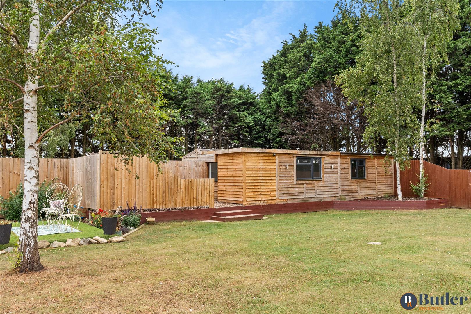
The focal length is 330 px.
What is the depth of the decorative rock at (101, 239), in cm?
681.6
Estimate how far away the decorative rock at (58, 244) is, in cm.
629.3
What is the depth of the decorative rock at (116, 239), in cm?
695.3
